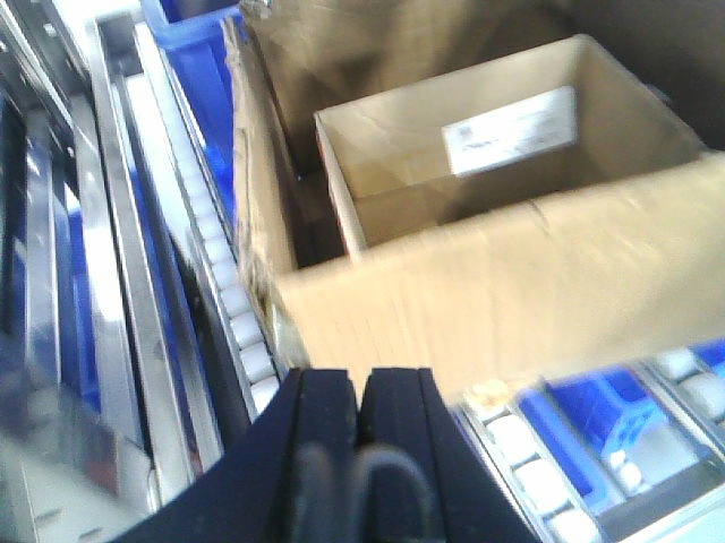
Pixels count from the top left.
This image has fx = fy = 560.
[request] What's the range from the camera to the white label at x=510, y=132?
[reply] approx. 0.429 m
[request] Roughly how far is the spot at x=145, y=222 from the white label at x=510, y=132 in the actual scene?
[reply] approx. 0.367 m
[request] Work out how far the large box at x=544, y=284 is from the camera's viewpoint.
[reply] approx. 0.272 m
